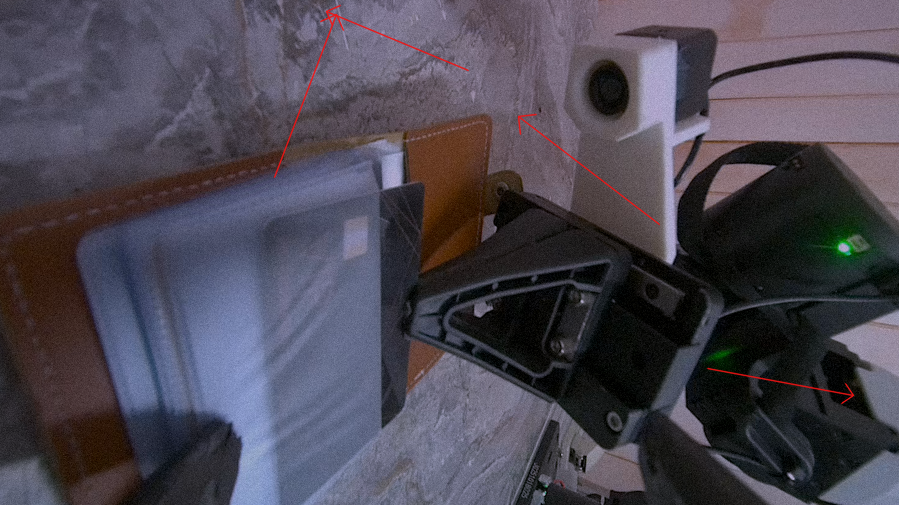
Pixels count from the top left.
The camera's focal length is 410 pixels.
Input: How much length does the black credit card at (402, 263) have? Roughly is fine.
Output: 3in
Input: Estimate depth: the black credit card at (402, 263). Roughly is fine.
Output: 5in
